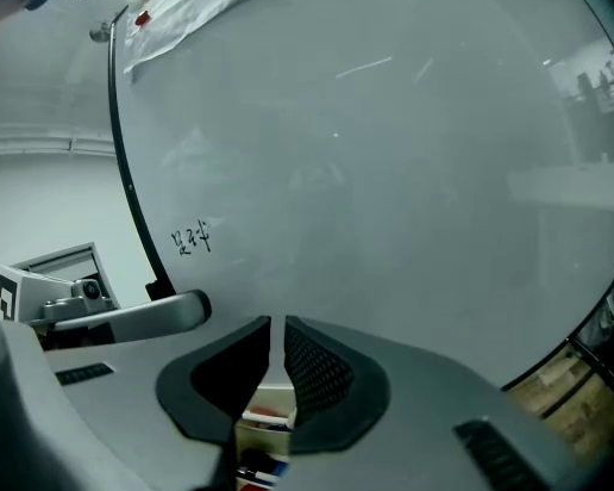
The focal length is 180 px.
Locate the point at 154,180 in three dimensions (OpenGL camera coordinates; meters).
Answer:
(-0.157, 0.065, -0.138)

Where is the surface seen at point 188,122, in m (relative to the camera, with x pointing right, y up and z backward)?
(-0.104, 0.111, -0.118)

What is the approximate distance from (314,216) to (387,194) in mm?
53

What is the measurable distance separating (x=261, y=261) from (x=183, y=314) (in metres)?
0.07

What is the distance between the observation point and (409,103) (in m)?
0.10

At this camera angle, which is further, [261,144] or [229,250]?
[229,250]

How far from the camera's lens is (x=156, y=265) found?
164 millimetres

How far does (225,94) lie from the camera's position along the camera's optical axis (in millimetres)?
109

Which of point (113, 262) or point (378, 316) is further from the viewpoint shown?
point (113, 262)

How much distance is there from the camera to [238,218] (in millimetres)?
136

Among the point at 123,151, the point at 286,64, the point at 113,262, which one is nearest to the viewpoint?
the point at 286,64

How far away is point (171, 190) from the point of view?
138mm

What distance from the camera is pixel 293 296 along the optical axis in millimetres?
147

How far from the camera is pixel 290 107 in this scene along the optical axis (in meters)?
0.11

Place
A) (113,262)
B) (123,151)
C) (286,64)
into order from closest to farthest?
(286,64)
(123,151)
(113,262)

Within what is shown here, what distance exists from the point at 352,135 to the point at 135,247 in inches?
96.40

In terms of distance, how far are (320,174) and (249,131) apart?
0.07 meters

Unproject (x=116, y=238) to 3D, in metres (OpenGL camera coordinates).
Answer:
(-2.076, 0.019, -1.322)

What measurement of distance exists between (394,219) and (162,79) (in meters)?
0.27

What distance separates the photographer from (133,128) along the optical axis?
0.12 meters

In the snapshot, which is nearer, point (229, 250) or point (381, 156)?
point (381, 156)

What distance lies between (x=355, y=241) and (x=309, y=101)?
0.10m

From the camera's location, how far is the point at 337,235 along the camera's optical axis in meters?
0.13
